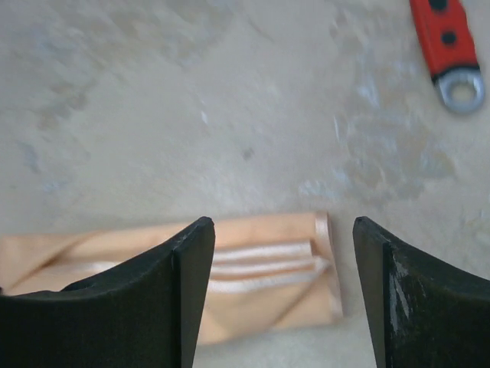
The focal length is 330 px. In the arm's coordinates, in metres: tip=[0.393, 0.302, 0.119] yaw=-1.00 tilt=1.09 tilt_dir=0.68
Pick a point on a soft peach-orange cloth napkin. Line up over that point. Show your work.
Soft peach-orange cloth napkin: at (272, 291)
Where the gripper would land: (313, 235)
Offset right in the image ≈ -0.031 m
Offset up in the image ≈ -0.042 m
Image right, in the arm's axes = (cos(yaw), sin(yaw)) = (cos(-1.00), sin(-1.00)) = (0.540, -0.841)
Image up, in the arm's axes = (-sin(yaw), cos(yaw)) = (0.841, 0.540)
Move = offset right * image right + offset up * image up = -0.031 * (0.540, -0.841) + (-0.042) * (0.841, 0.540) = (-0.052, 0.003) m
Target = tip + move = (0.393, 0.302) + (-0.052, 0.003) = (0.341, 0.305) m
Length of the move = sqrt((-0.052)^2 + 0.003^2) = 0.052 m
Already lined up (within 0.02 m)? 0.052 >= 0.02, so no
